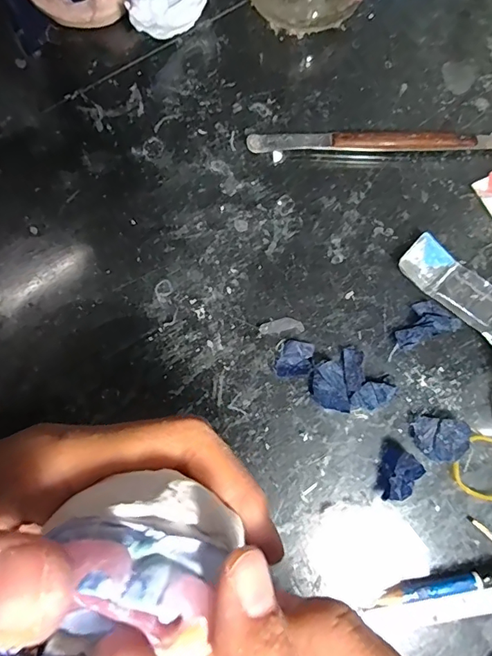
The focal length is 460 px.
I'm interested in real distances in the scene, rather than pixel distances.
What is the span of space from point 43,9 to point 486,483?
1.197ft

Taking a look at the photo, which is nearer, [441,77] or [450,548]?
[450,548]

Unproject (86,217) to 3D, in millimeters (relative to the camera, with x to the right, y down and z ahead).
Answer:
(-90, -63, 262)

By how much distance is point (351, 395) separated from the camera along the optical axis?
0.237 meters

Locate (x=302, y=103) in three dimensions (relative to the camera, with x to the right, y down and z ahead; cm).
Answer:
(3.5, -13.8, 27.5)

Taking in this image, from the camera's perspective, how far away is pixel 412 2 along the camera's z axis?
289 millimetres

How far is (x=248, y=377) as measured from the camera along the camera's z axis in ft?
0.798

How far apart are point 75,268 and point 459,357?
21.2 centimetres

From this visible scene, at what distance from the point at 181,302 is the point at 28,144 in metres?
0.134

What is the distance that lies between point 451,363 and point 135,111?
0.233m

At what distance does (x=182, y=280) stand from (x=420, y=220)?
0.456 ft

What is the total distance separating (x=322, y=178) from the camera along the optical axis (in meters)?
0.265

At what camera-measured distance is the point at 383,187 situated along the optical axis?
263 millimetres

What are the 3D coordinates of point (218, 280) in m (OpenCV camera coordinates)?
(-0.015, -0.026, 0.253)

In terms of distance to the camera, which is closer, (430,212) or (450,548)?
(450,548)

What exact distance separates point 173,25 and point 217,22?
33 mm

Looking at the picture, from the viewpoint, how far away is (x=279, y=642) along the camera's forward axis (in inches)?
3.52

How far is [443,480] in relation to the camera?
0.233m

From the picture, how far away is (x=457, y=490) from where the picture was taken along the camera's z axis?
0.762ft

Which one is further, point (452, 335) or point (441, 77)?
point (441, 77)

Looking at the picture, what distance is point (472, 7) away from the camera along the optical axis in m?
0.286
